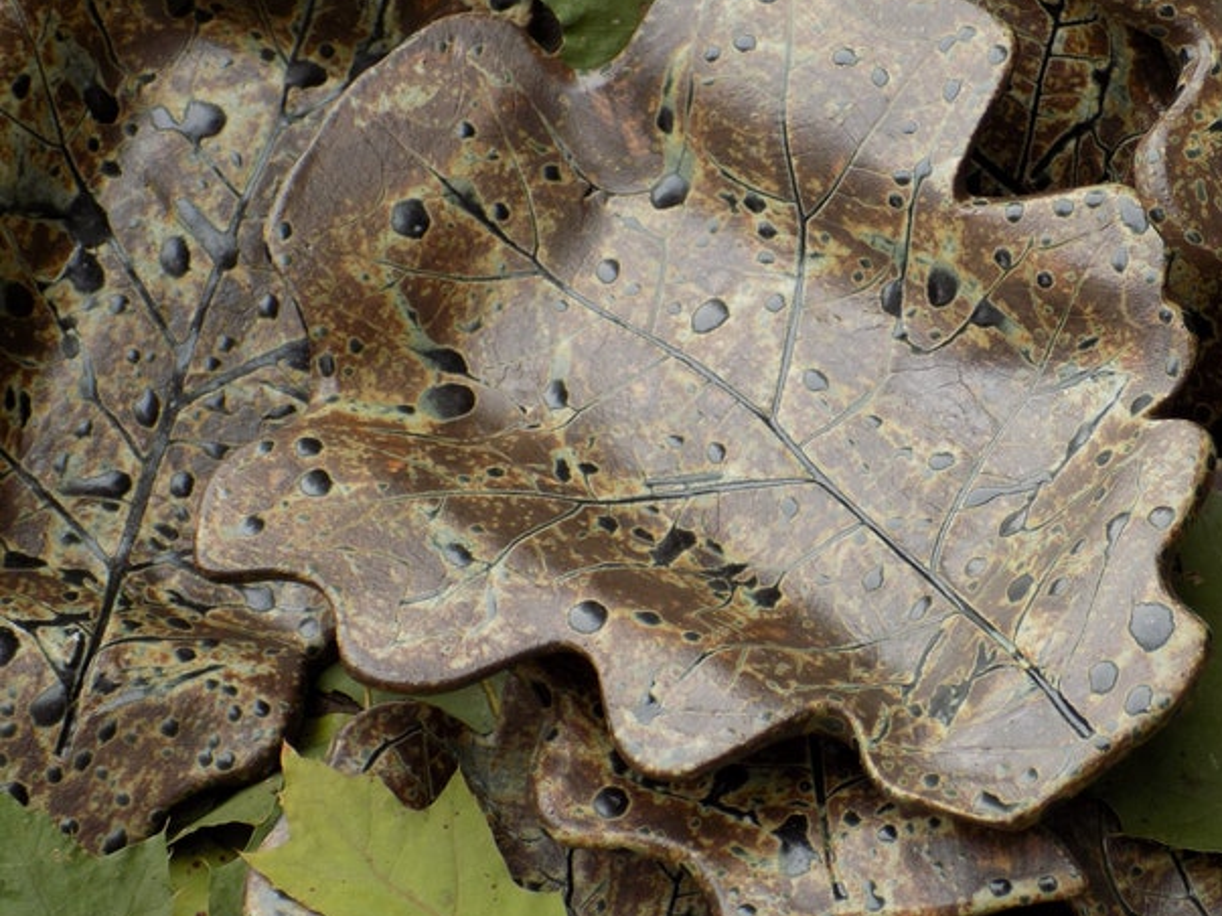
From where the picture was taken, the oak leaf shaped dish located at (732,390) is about 21.8 inches away.
